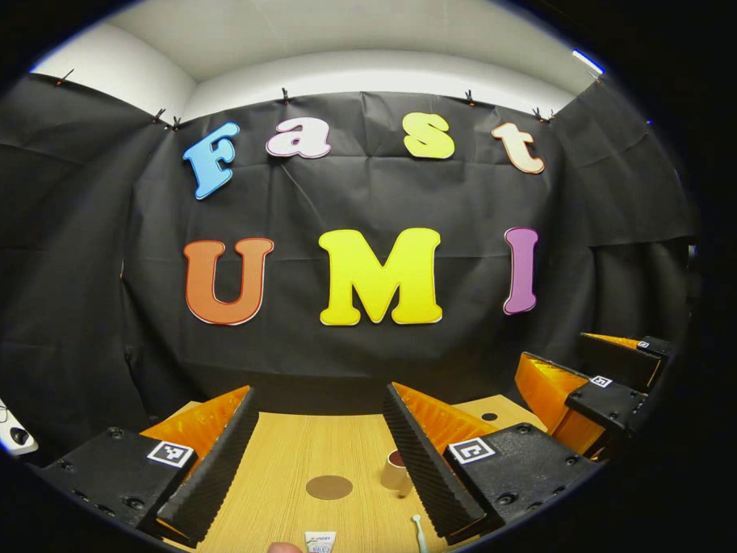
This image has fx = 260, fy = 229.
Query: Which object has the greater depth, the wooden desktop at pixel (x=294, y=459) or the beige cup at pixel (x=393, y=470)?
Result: The wooden desktop is deeper.
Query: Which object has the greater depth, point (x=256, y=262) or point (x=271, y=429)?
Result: Point (x=256, y=262) is deeper.
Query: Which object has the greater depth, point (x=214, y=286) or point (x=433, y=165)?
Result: Point (x=433, y=165) is deeper.
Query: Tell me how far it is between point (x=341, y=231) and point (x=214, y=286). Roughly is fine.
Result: It comes to 44 cm.
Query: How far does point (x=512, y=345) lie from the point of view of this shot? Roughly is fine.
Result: Approximately 76 cm.
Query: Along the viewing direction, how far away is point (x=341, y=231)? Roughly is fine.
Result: It's 74 cm away.
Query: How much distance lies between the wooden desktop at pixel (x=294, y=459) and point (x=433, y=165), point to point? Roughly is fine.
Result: My estimate is 107 cm.
